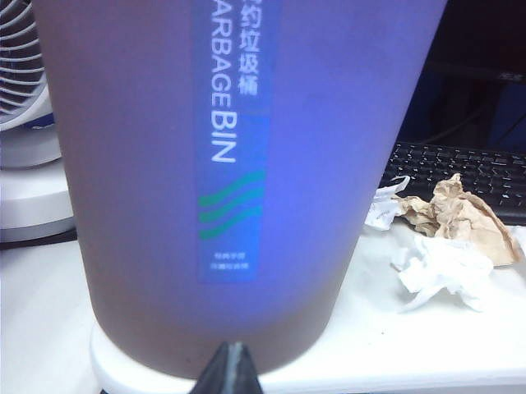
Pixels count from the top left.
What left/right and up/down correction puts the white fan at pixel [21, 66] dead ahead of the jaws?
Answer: Left: 19.2 cm; up: 2.7 cm.
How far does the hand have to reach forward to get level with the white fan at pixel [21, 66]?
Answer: 24.6 cm.
